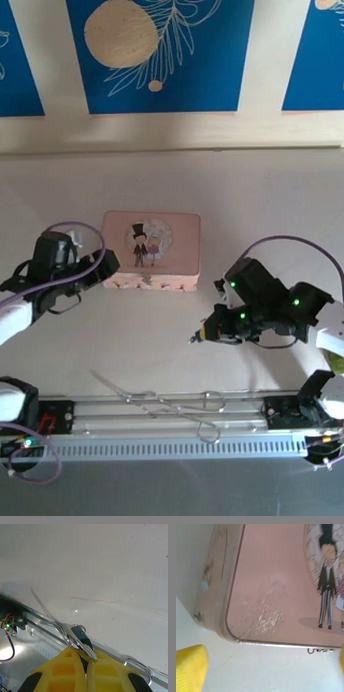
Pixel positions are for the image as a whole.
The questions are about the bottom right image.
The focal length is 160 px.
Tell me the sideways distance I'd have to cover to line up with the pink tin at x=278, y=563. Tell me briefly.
Should be 5 mm right.
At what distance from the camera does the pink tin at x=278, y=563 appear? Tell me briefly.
Approximately 134 mm.
